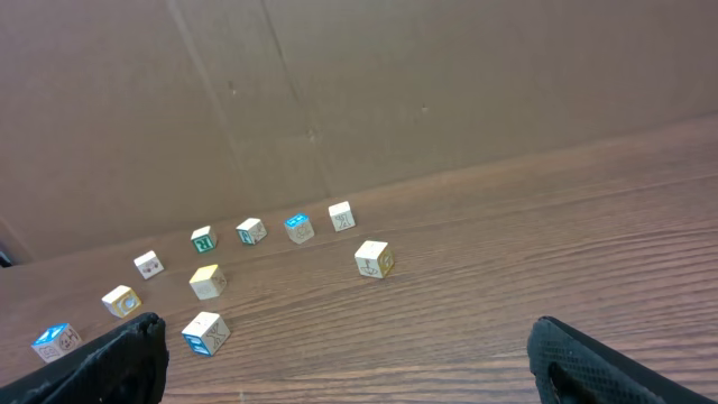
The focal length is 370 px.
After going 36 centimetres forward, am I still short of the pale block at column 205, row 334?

no

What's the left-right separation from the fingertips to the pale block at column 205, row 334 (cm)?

left by 15.5

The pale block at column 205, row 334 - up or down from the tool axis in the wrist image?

down

